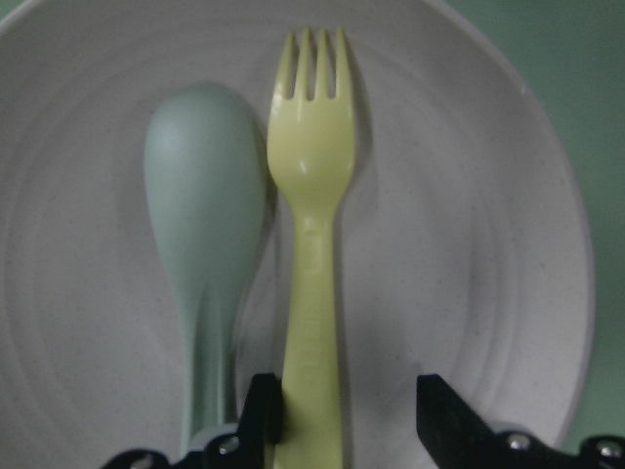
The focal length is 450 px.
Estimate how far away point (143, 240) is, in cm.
15.3
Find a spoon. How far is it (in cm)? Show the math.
Pixel: (202, 156)
Edge pixels: (195, 85), (232, 420)
Span in pixels = √((232 − 195)² + (420 − 85)²) = 337 px
Actual span ≈ 10.8 cm
Distance = focal length × actual span ÷ span in pixels = 450 × 10.8 ÷ 337 = 14.4 cm
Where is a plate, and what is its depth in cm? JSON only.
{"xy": [465, 259], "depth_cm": 14.8}
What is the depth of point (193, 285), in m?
0.140
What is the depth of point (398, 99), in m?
0.146
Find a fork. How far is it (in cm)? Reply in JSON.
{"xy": [311, 147], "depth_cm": 13.8}
